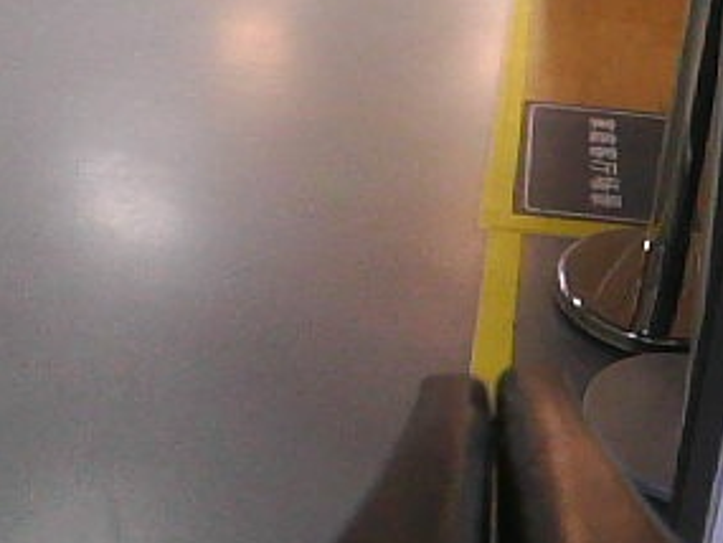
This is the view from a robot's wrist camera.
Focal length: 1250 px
How far is the spot at [528, 100] from me, looking through this camera? Give it in metres.
Answer: 2.41
Camera distance of the floor sign at [594, 161]? Give it in metres.
Answer: 2.20
What distance is there between the spot at [74, 44] and the floor sign at [594, 161]? Give it in metres.
Answer: 1.10
